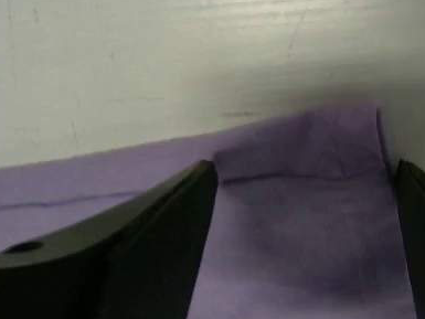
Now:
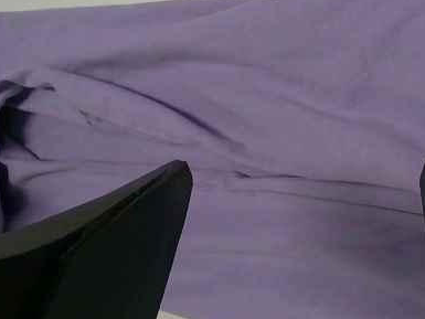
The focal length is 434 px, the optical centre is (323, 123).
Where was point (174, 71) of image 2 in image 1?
out of view
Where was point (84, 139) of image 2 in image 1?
out of view
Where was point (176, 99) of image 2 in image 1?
out of view
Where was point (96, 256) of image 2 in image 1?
on the gripper
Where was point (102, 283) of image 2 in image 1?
on the gripper
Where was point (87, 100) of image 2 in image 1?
out of view
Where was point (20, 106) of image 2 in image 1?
out of view
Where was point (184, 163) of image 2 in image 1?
on the gripper
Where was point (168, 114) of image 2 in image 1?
out of view
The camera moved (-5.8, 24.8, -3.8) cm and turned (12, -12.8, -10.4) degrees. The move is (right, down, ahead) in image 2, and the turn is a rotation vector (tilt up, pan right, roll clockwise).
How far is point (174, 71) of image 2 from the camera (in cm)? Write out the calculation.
Match in image 1: out of view, so can't triangulate
Depth ≈ 27.5 cm
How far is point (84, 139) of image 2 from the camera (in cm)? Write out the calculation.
Match in image 1: out of view, so can't triangulate
Depth ≈ 31.6 cm
